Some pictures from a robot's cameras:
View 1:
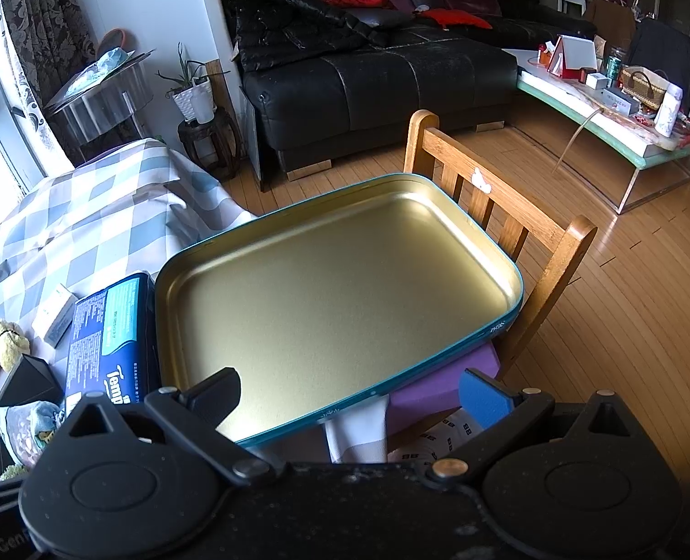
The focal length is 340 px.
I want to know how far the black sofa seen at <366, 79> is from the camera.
about 872 mm
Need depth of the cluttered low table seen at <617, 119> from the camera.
about 690 mm
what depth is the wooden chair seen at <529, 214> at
about 247 mm
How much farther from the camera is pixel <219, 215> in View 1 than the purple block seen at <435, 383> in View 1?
about 306 mm
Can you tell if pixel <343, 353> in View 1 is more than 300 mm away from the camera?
no
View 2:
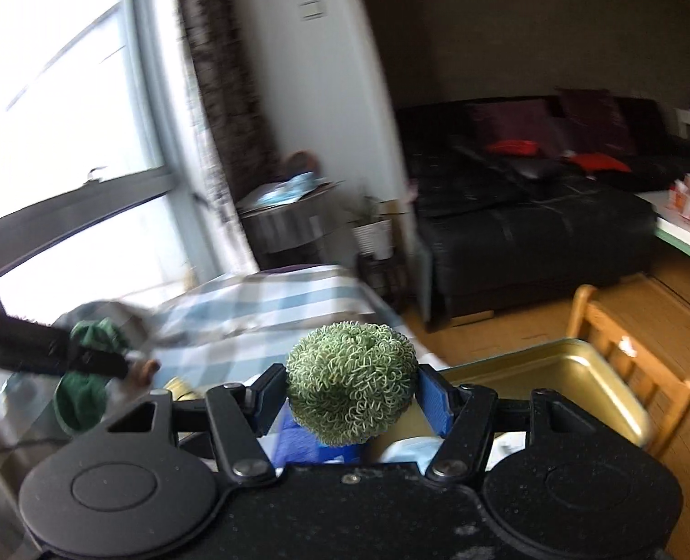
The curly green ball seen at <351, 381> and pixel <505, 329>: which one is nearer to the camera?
the curly green ball seen at <351, 381>
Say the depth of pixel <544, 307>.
about 1089 mm
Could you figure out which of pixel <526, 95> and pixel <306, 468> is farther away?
pixel <526, 95>
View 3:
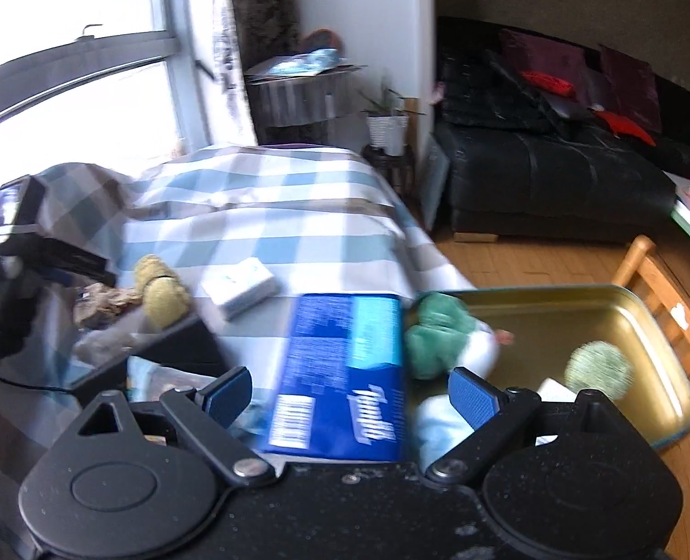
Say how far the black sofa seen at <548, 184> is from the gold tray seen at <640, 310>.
about 723 mm
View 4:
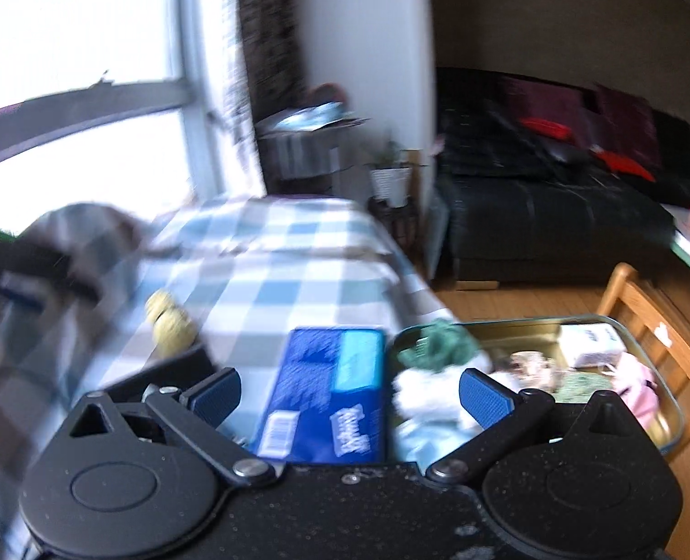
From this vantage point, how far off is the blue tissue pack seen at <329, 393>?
about 251 mm
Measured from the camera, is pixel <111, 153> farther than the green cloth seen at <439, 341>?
yes
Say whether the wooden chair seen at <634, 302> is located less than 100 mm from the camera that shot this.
no
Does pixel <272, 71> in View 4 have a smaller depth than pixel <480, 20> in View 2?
yes
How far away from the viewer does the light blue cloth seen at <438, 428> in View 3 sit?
about 215 mm
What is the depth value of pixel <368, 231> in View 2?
about 1209 mm
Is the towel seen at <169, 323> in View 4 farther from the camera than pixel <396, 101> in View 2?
no
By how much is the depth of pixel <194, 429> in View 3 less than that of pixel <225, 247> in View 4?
564 mm
